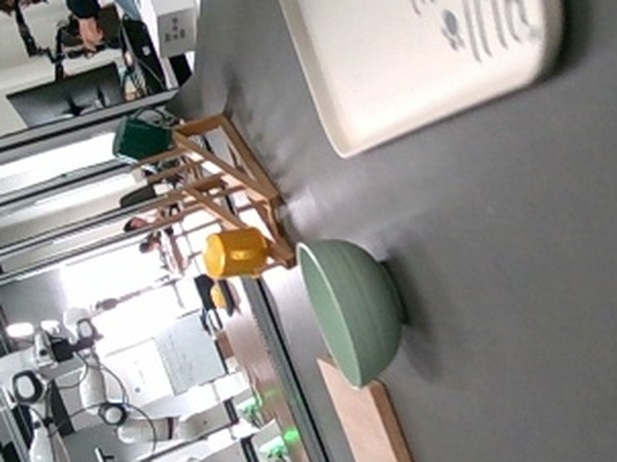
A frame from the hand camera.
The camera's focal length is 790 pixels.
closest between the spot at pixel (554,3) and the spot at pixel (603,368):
spot at pixel (554,3)
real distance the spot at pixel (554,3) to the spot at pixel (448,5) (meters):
0.096
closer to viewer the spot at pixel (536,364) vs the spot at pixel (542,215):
spot at pixel (542,215)
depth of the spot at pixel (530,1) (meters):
0.296
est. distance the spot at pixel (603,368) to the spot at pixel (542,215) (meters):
0.076
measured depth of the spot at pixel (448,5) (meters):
0.368
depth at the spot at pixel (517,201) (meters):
0.374
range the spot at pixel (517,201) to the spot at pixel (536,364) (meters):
0.103
